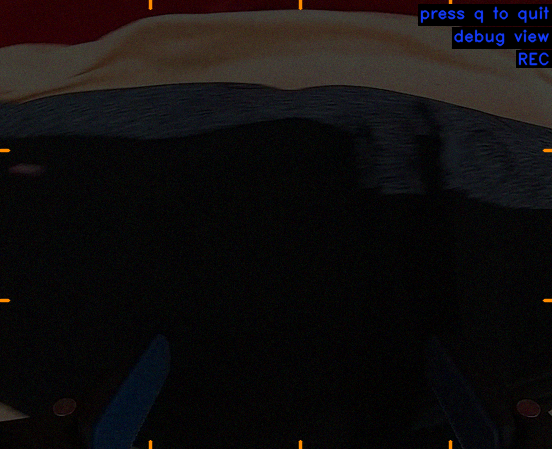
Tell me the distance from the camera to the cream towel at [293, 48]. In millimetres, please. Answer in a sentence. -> The depth at the cream towel at [293, 48] is 225mm.
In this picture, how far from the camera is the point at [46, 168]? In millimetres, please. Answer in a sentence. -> Seen from the camera, the point at [46, 168] lies at a depth of 175mm.
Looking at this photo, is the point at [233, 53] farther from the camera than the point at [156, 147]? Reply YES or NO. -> YES
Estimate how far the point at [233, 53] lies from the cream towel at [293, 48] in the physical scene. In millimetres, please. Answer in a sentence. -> The real-world distance between the cream towel at [293, 48] and the point at [233, 53] is approximately 42mm.
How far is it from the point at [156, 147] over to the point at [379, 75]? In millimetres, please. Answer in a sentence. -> Measured point to point, the point at [156, 147] and the point at [379, 75] are 155mm apart.
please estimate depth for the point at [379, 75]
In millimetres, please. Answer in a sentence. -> Seen from the camera, the point at [379, 75] lies at a depth of 221mm.
